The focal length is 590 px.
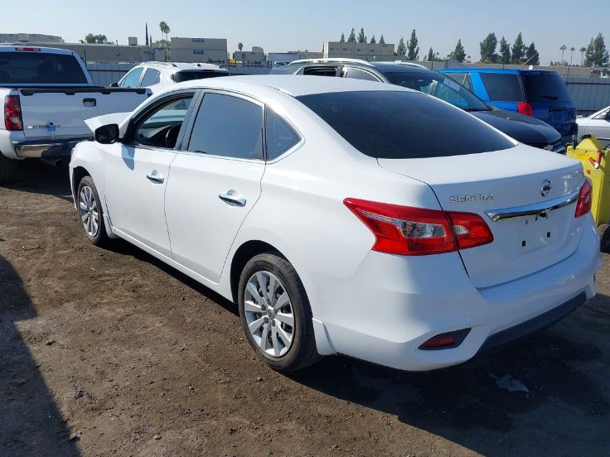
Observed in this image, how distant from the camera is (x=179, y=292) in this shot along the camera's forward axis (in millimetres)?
5041

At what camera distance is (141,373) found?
375 centimetres

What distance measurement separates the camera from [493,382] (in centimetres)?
365

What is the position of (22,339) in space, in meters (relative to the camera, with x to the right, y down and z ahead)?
(-1.97, 0.78, 4.15)

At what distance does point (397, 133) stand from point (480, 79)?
7206mm

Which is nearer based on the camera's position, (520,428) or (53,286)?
(520,428)

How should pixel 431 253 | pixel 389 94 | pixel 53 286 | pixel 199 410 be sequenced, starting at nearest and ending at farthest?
pixel 431 253, pixel 199 410, pixel 389 94, pixel 53 286

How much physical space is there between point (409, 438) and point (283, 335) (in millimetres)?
924

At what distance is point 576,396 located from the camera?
3.49 meters

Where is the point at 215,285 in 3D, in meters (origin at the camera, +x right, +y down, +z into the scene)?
(-0.62, 0.40, 4.15)

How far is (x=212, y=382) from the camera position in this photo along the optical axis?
11.9ft

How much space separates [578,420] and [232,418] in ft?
6.28

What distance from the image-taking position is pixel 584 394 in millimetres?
3510

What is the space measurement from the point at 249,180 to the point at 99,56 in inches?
1705

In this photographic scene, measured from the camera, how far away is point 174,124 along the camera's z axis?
17.3ft

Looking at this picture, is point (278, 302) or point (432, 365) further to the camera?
point (278, 302)

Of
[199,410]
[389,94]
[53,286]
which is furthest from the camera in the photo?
[53,286]

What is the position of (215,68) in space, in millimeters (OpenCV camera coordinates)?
(-1729, -3085, 11444)

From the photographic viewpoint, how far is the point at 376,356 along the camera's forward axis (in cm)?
300

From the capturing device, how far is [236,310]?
4.70 meters

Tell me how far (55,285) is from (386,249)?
3466mm

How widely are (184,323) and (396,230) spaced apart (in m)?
2.23

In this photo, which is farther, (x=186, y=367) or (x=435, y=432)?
(x=186, y=367)
